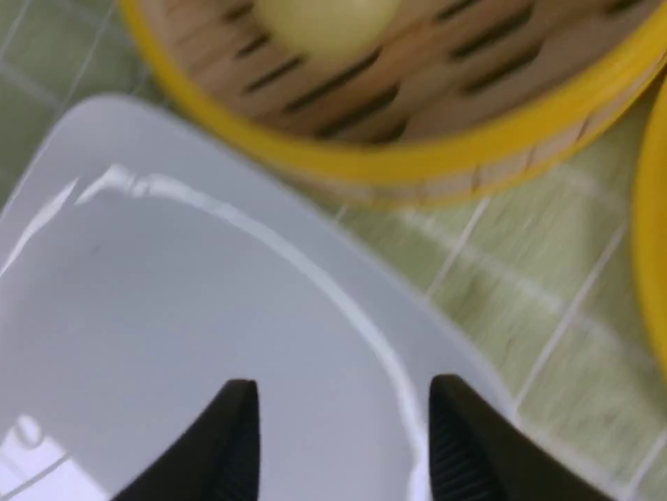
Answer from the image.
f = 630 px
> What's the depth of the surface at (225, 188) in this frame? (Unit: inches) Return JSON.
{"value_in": 10.7}
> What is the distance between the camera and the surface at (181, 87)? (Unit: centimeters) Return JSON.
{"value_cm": 22.6}
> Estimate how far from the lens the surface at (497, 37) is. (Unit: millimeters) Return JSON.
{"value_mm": 232}
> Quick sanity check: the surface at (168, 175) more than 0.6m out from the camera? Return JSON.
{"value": false}
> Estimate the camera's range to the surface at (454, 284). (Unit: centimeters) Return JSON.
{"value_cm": 25.6}
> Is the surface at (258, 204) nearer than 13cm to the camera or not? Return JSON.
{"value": false}
